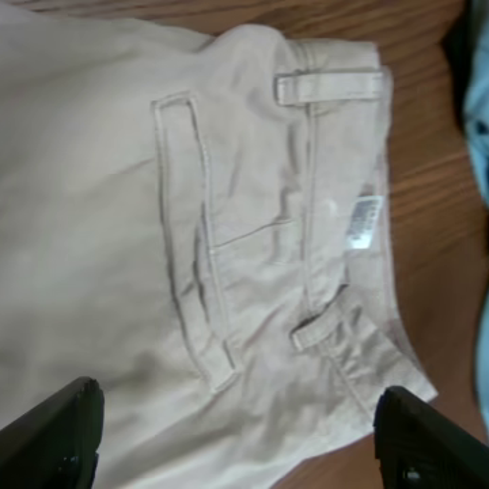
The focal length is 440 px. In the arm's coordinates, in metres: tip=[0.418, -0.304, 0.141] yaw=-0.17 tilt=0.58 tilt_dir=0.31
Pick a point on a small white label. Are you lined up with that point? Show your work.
Small white label: at (360, 228)
Spot straight below the gripper: (118, 287)
Error right in the image ≈ 0.153 m
Error up in the image ≈ 0.010 m
Image right, in the arm's axes = (cos(yaw), sin(yaw)) = (cos(-0.17), sin(-0.17)) = (0.986, -0.169)
Image up, in the arm's axes = (-sin(yaw), cos(yaw)) = (0.169, 0.986)
Move = error right · image right + error up · image up = 0.153 · (0.986, -0.169) + 0.010 · (0.169, 0.986) = (0.153, -0.016) m
New position = tip + move = (0.418, -0.304) + (0.153, -0.016) = (0.571, -0.320) m
Length of the move = √(0.153² + (-0.016)²) = 0.154 m
Lined up (within 0.02 m)? 0.154 ≥ 0.02, so no
